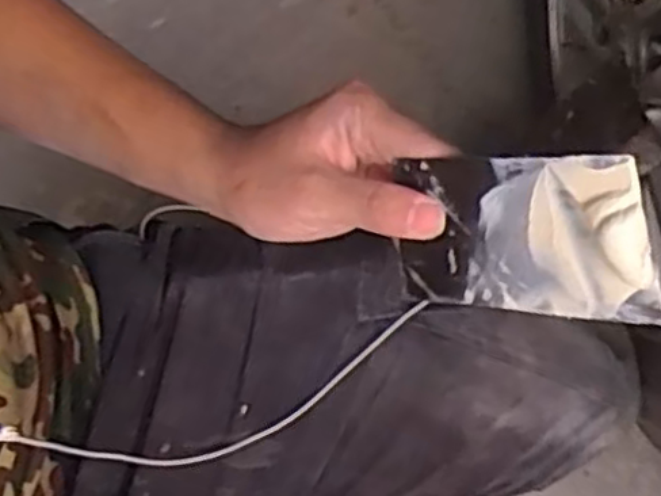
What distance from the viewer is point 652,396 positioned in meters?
0.638

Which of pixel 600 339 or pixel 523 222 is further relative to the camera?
pixel 600 339

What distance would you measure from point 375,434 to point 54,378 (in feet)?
0.641

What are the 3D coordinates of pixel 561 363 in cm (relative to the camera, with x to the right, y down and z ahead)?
(15.6, 7.8, 60.2)

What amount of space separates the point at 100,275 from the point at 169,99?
147 millimetres

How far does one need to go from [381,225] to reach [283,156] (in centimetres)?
5.5

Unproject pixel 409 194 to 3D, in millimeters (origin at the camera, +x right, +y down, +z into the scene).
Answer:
(34, -23, 383)

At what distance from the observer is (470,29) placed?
1.011m

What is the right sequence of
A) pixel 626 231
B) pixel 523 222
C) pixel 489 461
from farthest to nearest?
pixel 489 461 > pixel 523 222 > pixel 626 231

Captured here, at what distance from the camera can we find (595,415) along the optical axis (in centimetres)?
62.6

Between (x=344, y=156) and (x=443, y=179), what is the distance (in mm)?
48

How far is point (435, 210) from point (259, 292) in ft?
0.657

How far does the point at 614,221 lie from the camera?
0.324 m

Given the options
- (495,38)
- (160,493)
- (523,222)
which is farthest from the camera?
(495,38)

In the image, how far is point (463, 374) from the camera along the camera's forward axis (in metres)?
0.577

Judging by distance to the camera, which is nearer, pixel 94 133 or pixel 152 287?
pixel 94 133

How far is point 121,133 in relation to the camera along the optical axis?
1.493 ft

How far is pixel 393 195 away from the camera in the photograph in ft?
1.257

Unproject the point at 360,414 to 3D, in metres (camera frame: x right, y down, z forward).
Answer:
(0.019, 0.103, 0.556)

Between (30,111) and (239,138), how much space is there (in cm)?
12.8

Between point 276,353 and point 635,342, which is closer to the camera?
point 276,353

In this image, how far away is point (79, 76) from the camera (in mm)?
464

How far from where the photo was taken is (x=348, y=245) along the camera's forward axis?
575 mm
